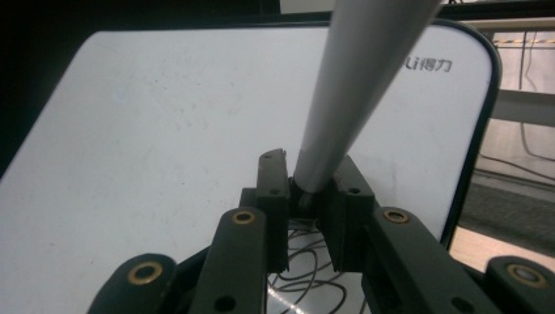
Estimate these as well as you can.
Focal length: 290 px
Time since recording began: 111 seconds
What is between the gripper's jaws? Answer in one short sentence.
A pale grey cylinder is between the gripper's jaws.
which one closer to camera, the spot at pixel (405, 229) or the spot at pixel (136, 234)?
The spot at pixel (405, 229).
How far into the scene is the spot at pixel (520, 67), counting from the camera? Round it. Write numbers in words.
One hundred thirty-seven centimetres.
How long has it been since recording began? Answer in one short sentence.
It has been 111 seconds since recording began.
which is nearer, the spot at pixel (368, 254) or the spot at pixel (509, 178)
The spot at pixel (368, 254).
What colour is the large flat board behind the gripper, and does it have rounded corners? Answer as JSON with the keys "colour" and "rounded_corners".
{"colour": "white", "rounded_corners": true}
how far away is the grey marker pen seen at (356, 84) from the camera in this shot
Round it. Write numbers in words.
Five centimetres.
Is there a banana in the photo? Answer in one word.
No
